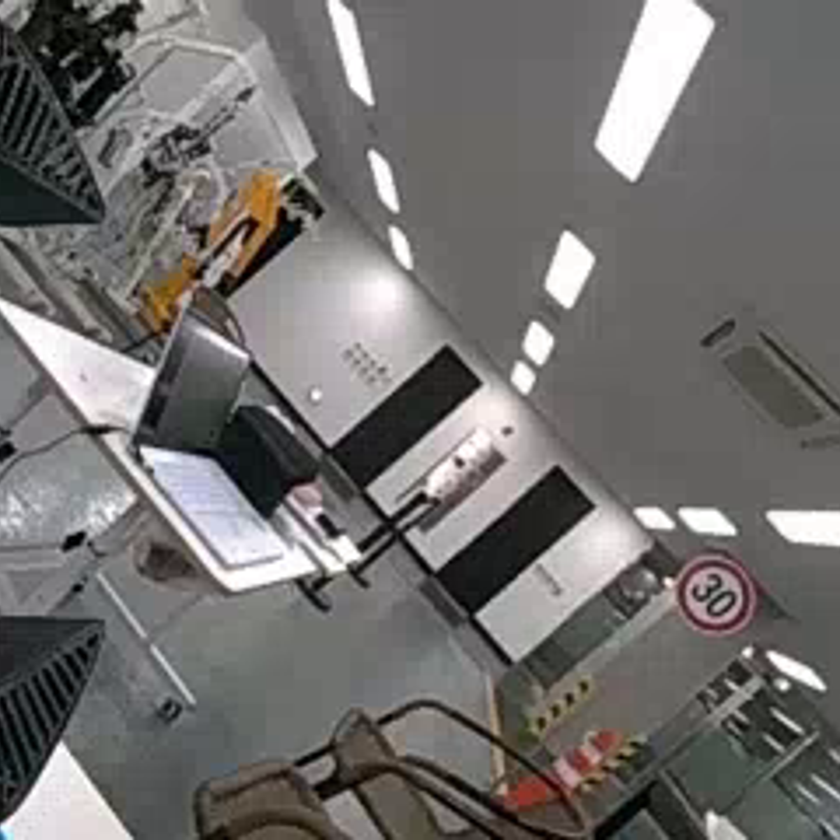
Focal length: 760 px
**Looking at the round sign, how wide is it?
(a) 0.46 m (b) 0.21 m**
(a) 0.46 m

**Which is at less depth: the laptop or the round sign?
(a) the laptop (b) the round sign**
(a) the laptop

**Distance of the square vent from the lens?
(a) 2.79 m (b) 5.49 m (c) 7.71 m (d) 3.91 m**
(d) 3.91 m

